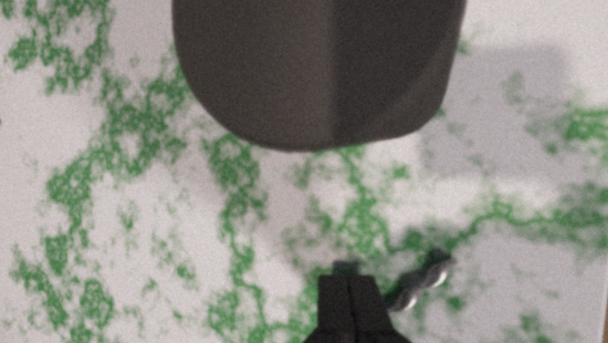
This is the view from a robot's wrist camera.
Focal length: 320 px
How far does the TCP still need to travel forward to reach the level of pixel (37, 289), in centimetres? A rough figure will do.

8 cm

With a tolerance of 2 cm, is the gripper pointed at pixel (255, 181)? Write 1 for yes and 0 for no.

0

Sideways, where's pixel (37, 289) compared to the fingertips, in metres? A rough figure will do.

left 0.18 m

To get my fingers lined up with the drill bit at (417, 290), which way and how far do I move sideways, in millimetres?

right 25 mm

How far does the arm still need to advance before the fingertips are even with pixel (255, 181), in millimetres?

24 mm

